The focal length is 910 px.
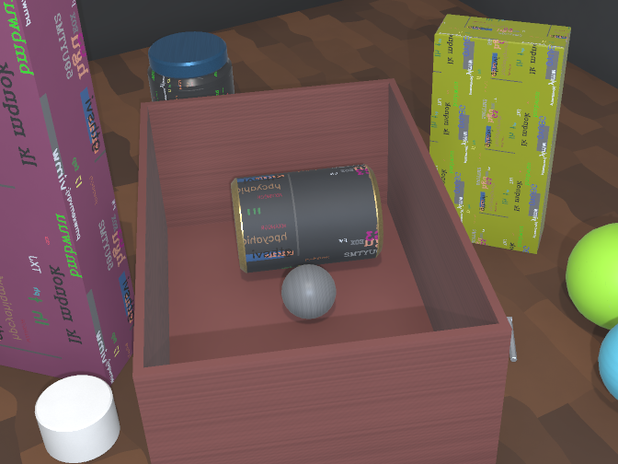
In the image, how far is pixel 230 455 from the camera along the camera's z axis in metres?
0.511

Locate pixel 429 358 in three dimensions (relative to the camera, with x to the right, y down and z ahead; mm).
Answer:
(64, 68, 488)

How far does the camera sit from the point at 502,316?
49.2 cm

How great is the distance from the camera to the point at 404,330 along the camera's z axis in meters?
0.658

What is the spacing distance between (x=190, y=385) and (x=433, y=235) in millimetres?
221

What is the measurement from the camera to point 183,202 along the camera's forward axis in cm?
76.0

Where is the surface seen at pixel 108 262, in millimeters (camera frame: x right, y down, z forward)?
(-131, 20, 599)

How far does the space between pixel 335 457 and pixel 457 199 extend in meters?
0.274

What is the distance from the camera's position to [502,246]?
2.413 feet

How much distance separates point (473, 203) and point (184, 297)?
238 mm

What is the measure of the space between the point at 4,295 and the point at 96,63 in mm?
505

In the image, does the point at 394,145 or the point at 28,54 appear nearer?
the point at 28,54

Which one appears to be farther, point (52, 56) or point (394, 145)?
point (394, 145)

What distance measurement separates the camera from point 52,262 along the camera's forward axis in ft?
1.870

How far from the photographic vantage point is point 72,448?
56.7 cm

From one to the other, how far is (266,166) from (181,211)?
3.21 inches

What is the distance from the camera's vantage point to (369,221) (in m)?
0.681

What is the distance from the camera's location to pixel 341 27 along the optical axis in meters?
1.104

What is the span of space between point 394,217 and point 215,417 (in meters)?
0.314

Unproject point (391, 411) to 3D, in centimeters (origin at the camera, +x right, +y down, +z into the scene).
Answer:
(4.6, 10.0, 50.9)
